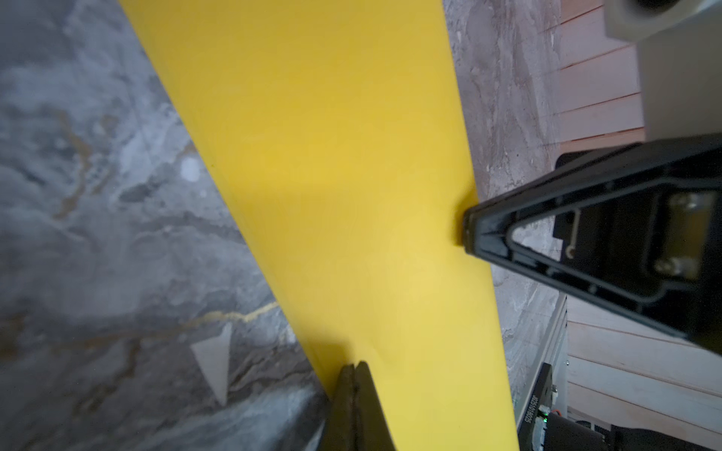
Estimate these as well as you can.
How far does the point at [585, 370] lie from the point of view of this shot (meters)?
0.531 m

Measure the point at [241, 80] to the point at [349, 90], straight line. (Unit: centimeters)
3.4 cm

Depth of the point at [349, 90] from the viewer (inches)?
3.3 in

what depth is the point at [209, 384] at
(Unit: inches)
2.5 in

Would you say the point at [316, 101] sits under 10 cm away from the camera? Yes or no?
yes

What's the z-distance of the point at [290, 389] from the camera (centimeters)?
8.1 cm

